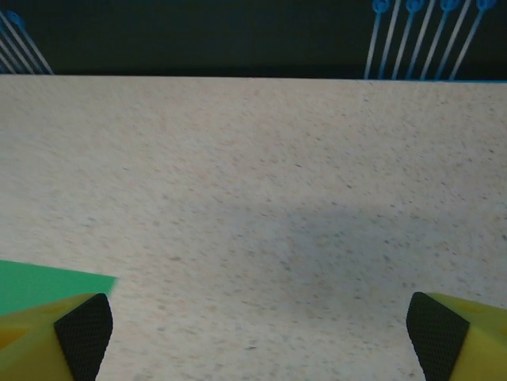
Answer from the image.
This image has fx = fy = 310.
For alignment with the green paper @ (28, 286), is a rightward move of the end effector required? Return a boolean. false
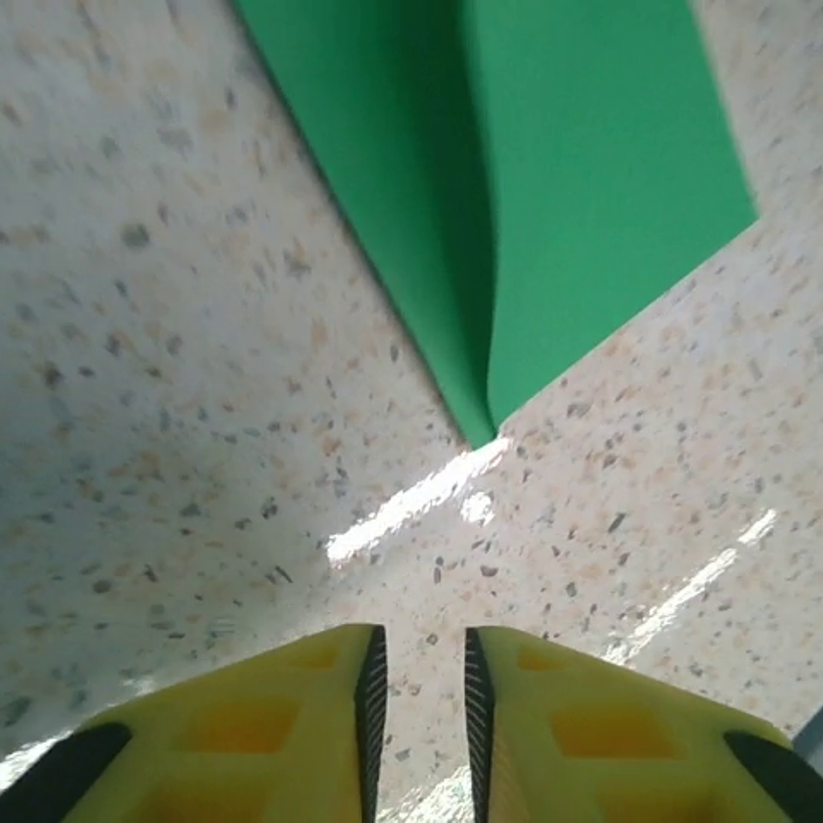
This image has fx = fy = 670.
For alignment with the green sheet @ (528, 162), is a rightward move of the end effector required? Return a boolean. true
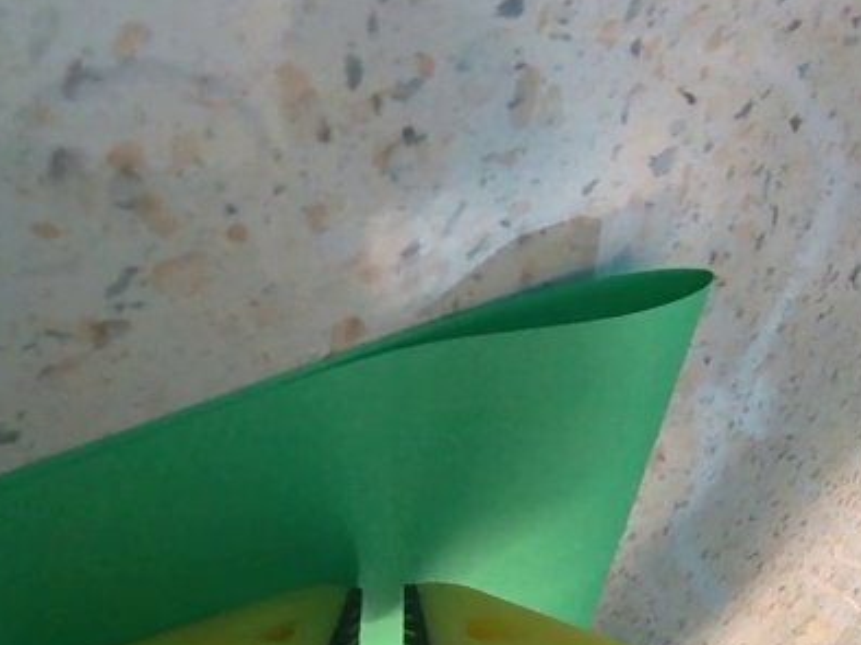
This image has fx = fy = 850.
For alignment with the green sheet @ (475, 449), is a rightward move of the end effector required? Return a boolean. true
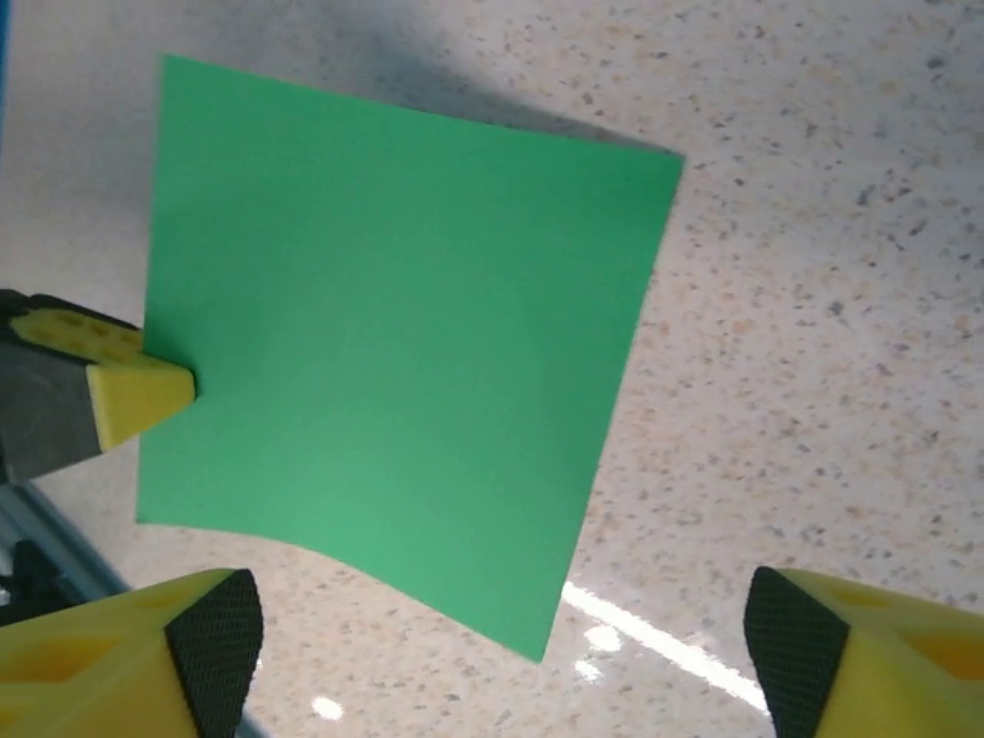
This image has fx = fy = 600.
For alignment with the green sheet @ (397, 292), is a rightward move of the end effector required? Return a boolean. false
